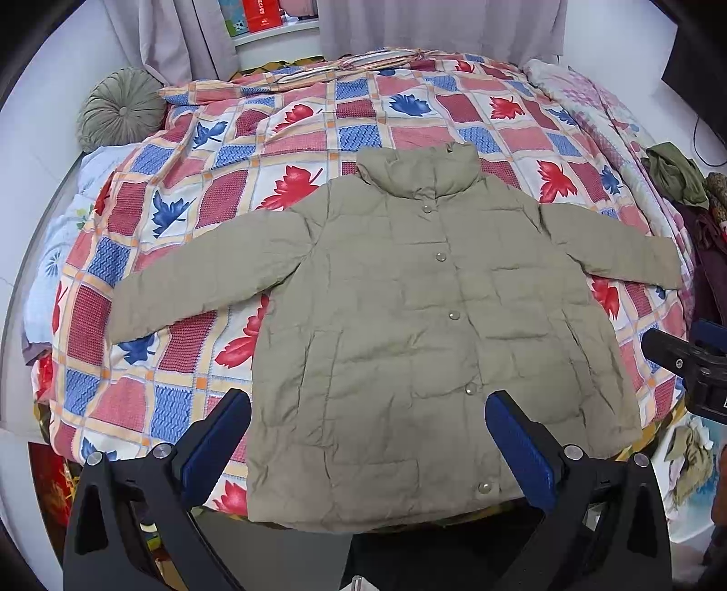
Find the depth of point column 178, row 122. Answer in millimetres.
Answer:
approx. 543 millimeters
How far away from the viewer does point column 501, row 495 sit, in millimetres?
Answer:
approx. 250 millimeters
i need the depth for point column 534, row 324
Answer in millimetres.
Answer:
approx. 359 millimeters
